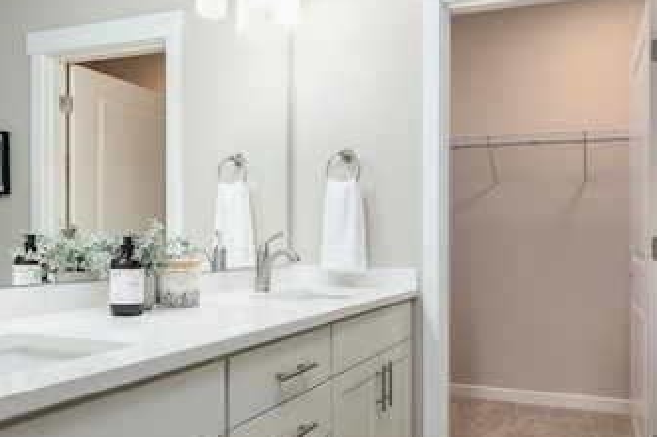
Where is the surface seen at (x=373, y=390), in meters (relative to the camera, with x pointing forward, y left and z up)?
(1.68, -0.16, -0.57)

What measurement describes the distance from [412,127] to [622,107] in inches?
68.2

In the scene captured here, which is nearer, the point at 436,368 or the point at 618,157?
the point at 436,368

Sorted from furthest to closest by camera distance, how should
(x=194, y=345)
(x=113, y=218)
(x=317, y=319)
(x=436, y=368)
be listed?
1. (x=436, y=368)
2. (x=113, y=218)
3. (x=317, y=319)
4. (x=194, y=345)

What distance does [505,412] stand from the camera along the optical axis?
305 centimetres

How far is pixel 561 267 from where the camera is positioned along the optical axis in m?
3.13

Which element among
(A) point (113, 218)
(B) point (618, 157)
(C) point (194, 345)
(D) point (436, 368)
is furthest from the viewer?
(B) point (618, 157)

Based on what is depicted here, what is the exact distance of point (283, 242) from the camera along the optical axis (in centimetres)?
231

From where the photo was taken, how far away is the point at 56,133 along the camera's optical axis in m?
1.51

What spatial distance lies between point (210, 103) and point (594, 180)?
2309 millimetres

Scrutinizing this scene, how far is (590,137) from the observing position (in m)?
3.02

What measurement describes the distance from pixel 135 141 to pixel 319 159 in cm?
78

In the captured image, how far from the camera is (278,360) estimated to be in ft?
3.97

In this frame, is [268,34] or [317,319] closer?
[317,319]

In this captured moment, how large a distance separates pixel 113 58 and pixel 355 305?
3.32 feet

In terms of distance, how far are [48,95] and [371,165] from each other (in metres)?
1.12

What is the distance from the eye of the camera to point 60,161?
151 centimetres

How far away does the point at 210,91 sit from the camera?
2.03 m

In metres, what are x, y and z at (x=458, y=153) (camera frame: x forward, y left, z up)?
(3.47, -0.90, 0.43)

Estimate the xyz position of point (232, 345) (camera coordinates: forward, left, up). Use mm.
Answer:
(1051, 178, -252)

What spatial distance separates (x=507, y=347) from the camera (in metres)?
3.27

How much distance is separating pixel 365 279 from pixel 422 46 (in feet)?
3.14

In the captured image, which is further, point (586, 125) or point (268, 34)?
point (586, 125)
